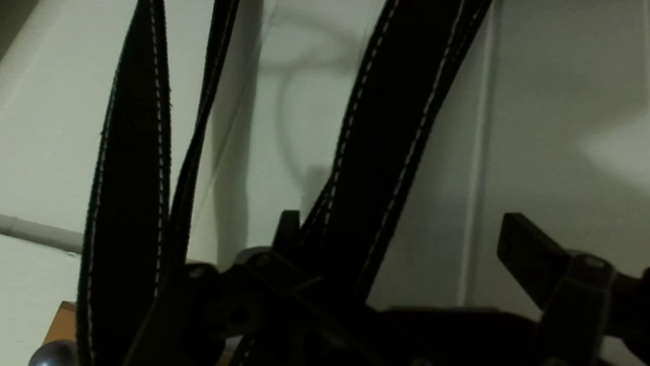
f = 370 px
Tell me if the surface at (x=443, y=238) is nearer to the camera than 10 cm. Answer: No.
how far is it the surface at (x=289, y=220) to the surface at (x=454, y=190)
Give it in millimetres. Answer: 113 mm.
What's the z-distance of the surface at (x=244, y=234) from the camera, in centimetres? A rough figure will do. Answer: 24 cm.
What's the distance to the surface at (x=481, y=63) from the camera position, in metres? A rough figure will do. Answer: 0.24 m.
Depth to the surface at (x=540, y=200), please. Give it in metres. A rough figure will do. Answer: 0.20 m.
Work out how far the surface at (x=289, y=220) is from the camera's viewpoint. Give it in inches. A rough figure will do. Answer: 6 in.
